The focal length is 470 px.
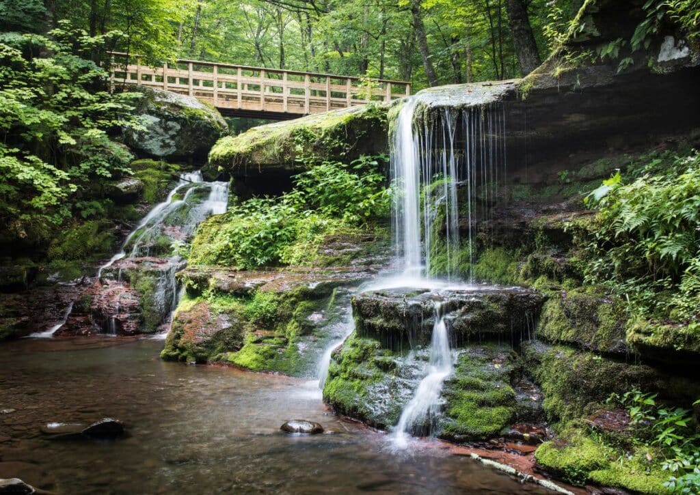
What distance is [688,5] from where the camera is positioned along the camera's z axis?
18.9ft

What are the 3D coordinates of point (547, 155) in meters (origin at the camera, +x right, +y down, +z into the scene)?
(3.83, -1.79, 9.16)

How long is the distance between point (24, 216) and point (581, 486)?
40.3 feet

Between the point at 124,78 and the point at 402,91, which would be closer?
the point at 124,78

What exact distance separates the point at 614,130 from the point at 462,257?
3535 mm

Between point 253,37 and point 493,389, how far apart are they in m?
31.6

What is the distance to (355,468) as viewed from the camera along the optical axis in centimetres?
418

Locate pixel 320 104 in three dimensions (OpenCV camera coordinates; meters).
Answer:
(-1.31, -6.34, 20.89)

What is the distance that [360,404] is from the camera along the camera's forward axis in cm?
536

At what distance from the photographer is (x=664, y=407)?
411 cm

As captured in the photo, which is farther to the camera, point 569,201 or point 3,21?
point 3,21

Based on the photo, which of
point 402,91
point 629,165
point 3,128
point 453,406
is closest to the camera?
point 453,406

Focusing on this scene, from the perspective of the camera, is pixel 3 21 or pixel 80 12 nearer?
pixel 3 21

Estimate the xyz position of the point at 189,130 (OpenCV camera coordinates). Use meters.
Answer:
(-5.86, -4.28, 17.31)

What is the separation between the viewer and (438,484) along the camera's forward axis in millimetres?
3902

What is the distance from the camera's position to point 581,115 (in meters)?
8.20

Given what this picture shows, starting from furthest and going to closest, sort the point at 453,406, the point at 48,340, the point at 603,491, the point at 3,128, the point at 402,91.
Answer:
the point at 402,91
the point at 3,128
the point at 48,340
the point at 453,406
the point at 603,491

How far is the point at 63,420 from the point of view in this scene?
5215mm

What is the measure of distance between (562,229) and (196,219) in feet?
35.0

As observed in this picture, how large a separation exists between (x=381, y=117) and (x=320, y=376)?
20.0 ft

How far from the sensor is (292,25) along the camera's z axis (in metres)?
33.4

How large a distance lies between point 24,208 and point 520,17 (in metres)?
12.3

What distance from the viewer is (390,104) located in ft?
33.8
